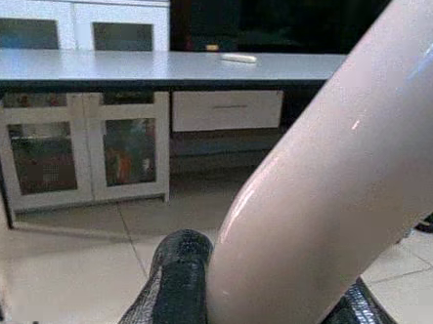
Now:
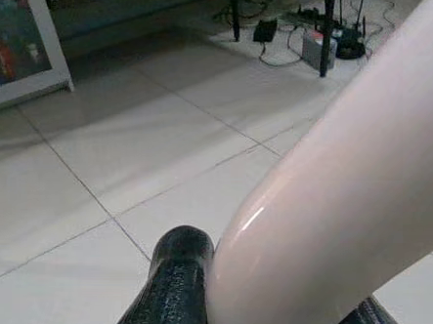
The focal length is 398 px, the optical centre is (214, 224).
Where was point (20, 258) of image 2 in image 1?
out of view
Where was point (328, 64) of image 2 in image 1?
[404, 233]
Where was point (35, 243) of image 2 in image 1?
out of view
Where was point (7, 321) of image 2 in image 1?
out of view
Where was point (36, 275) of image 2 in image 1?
out of view
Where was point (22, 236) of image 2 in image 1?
out of view
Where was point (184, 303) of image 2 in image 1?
on the gripper
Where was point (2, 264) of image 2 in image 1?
out of view
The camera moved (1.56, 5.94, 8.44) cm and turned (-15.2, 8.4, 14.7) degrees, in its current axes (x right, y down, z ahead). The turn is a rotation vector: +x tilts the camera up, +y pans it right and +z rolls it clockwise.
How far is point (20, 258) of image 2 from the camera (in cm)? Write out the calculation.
Match in image 1: out of view, so can't triangulate
Estimated depth ≈ 93.0 cm
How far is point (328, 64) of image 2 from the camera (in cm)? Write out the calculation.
Match in image 1: (404, 233)
Lens distortion: small
With the camera's turn undone = (404, 233) rotated by (15.2, -8.4, -14.7) degrees = (326, 88)
Disparity in y = 88 - 64 = 24 px
Pixels from centre = 88 - 224 = -136 px
Depth = (focal length · move down - pixels from centre · move ahead) / disparity = (398 · 5.94 - (-136) · 8.44) / 24 = (2364.12 - (-1147.84)) / 24 = 3511.96 / 24 = 146.3 cm
